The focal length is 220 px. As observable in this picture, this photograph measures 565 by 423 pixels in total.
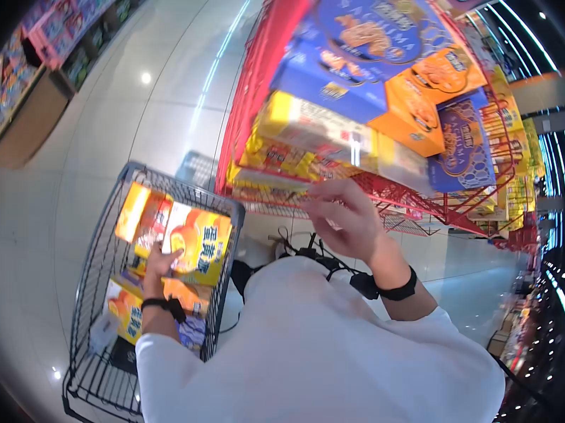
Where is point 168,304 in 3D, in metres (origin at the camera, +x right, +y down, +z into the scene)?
(-0.294, 0.236, 0.461)

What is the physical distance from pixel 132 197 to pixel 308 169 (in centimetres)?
69.4

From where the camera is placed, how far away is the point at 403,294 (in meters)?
0.299

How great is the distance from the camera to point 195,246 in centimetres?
62.9

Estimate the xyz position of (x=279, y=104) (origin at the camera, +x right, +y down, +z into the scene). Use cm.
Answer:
(-0.6, -18.3, 34.0)

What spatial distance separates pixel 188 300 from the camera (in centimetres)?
71.5

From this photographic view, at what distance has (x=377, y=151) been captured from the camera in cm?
40.9

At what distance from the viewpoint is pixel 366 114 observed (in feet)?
1.189

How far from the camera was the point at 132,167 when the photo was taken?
0.494 m

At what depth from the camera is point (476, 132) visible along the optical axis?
1.123 ft

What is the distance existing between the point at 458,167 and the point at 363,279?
370 mm

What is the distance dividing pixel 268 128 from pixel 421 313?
434 millimetres

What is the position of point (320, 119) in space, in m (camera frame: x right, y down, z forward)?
(0.069, -0.169, 0.366)

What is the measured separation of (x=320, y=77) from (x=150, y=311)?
576 mm

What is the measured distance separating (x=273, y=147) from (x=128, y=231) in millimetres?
572

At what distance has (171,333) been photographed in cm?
35.8

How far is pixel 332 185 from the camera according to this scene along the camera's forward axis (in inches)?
9.89
